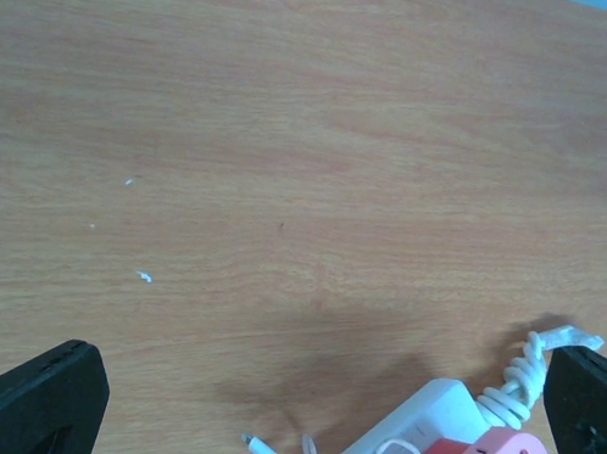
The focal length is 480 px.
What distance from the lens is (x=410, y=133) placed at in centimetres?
38.2

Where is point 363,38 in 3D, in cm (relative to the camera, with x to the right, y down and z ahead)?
(5.1, -16.0, 39.4)

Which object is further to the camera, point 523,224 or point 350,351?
point 523,224

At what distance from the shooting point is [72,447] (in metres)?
0.088

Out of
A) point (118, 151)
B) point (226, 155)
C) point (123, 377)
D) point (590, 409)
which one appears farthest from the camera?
point (226, 155)

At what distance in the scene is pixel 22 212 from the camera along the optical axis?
276 mm

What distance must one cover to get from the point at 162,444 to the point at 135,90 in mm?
218

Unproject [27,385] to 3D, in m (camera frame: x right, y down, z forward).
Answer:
(-0.042, 0.024, 0.075)

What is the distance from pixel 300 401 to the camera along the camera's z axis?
0.299 m

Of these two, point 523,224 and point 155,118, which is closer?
point 155,118

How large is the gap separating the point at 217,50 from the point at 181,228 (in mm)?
137

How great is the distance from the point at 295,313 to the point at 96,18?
240 mm

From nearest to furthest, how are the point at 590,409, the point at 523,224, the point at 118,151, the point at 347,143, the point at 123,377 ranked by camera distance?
the point at 590,409, the point at 123,377, the point at 118,151, the point at 347,143, the point at 523,224

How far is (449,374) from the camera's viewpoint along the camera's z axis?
33.6 centimetres

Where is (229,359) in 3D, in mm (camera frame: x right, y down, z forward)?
(-44, 79, 292)

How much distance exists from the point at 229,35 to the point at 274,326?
0.215m

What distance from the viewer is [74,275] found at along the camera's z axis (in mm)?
276

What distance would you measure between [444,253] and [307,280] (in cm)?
11.3

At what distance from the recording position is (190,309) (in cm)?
29.2

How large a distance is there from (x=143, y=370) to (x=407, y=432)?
156mm

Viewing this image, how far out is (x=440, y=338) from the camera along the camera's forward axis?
0.342 meters

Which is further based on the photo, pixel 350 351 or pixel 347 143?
pixel 347 143

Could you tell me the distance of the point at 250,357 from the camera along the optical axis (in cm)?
29.6
